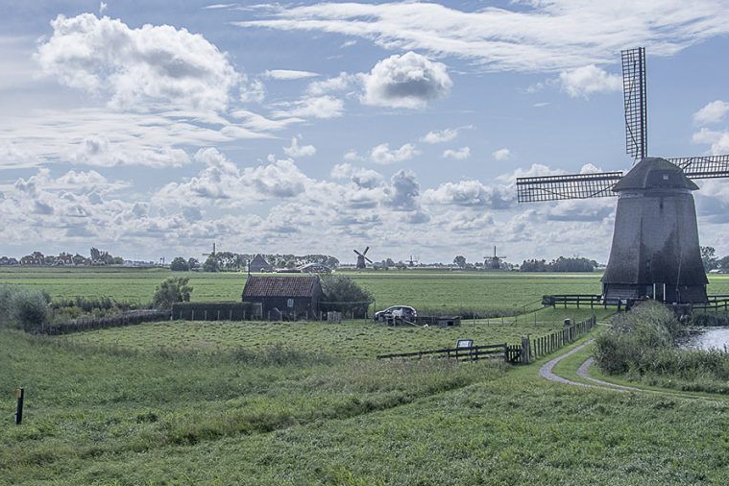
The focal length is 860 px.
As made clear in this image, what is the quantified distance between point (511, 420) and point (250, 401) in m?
8.36

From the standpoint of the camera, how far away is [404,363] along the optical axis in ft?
107

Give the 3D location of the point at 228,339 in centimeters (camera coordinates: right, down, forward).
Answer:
(-782, 556, 4984)

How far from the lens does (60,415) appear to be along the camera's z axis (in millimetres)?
24069

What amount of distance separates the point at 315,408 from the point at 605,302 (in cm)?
4006

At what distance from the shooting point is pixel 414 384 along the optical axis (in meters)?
28.4

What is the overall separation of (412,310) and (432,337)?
1213 centimetres

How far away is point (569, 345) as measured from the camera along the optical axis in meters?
42.4

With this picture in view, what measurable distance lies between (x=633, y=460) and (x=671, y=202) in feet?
133

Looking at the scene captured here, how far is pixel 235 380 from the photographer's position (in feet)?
100

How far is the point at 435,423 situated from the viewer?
22.4 meters

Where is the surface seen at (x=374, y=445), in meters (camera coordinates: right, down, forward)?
(0.23, 4.74, 20.13)

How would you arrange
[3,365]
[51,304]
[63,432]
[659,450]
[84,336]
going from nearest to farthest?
[659,450], [63,432], [3,365], [84,336], [51,304]

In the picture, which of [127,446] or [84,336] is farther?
[84,336]

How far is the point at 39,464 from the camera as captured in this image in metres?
19.0

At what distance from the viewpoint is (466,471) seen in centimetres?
1775

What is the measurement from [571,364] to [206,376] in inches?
558

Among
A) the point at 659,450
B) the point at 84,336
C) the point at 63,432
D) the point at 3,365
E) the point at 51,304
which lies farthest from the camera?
the point at 51,304

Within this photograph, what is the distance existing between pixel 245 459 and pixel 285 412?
468 centimetres

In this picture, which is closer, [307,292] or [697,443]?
[697,443]

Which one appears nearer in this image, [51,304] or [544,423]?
[544,423]

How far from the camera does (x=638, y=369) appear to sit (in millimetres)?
30232

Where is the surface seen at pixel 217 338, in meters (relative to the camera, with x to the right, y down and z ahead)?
(-8.56, 5.59, 50.69)
